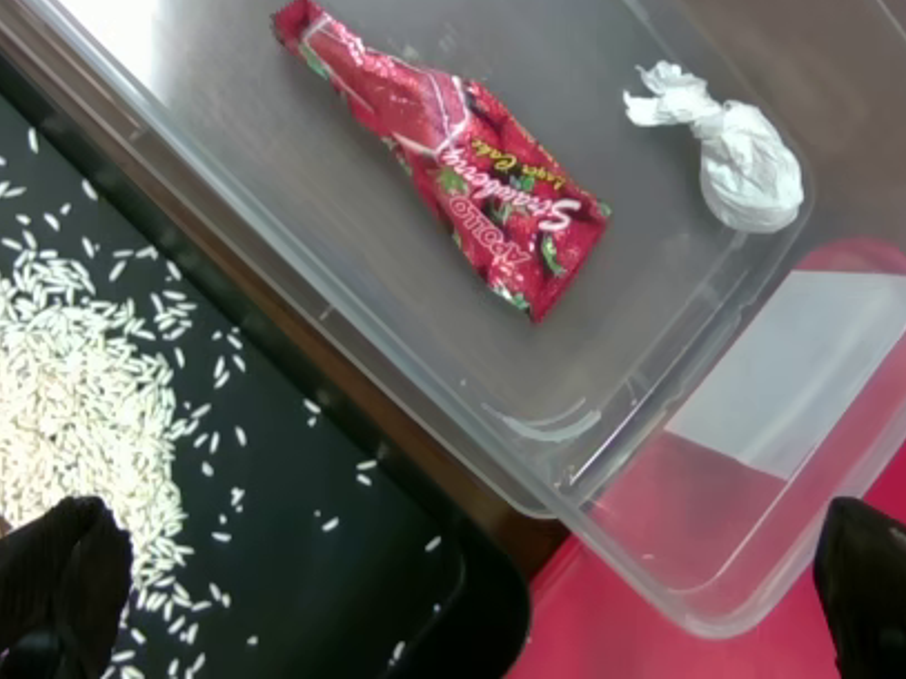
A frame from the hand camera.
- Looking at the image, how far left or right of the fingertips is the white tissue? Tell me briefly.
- It comes to 103 mm to the right.
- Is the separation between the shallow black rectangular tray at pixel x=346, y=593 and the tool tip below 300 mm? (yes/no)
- yes
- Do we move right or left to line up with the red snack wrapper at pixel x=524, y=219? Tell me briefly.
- Right, that's it.
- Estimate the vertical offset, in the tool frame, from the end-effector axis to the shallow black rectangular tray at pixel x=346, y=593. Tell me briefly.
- It's 134 mm down in the gripper's frame.
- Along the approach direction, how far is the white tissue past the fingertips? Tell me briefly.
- About 187 mm along the axis.
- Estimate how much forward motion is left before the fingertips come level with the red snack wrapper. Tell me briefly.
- 172 mm more.
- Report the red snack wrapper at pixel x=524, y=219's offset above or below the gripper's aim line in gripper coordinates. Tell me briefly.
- Move 23 mm down.
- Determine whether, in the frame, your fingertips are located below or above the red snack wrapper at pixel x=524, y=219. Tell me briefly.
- The fingertips appear below the red snack wrapper at pixel x=524, y=219 in the frame.
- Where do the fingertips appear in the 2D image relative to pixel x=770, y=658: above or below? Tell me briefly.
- In the 2D image, the fingertips are above pixel x=770, y=658.
